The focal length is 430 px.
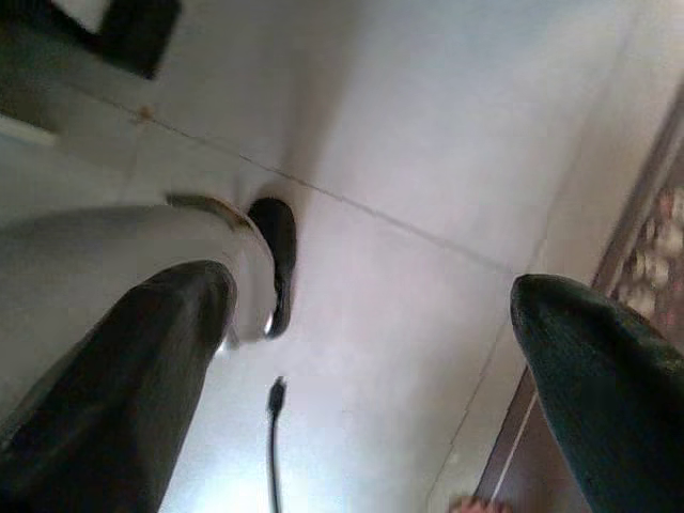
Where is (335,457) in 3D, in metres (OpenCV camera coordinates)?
(-0.010, 0.303, 0.636)

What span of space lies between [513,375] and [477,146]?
33.6cm

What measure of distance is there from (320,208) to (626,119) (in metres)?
0.459

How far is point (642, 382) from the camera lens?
0.202 feet

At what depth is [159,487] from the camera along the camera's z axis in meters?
0.073

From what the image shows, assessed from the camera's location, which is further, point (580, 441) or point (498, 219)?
point (498, 219)

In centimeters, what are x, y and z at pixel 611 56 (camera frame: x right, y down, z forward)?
(38.4, -27.8, 61.3)

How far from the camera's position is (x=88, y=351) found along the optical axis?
6.2 cm

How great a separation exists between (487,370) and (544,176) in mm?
291

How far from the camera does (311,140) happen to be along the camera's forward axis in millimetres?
601

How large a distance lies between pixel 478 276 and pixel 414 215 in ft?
0.421

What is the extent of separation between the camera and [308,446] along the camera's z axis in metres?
0.634

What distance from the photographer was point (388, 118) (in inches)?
23.78

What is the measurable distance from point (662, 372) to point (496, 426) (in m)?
0.652

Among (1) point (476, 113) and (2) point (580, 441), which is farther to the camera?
(1) point (476, 113)

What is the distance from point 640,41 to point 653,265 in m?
0.321

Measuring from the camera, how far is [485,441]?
640 mm

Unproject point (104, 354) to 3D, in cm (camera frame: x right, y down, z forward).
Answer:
(-3.4, 1.5, 6.2)

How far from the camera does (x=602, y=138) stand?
61.8 centimetres

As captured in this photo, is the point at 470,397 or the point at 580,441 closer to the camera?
the point at 580,441

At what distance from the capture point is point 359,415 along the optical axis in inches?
24.89
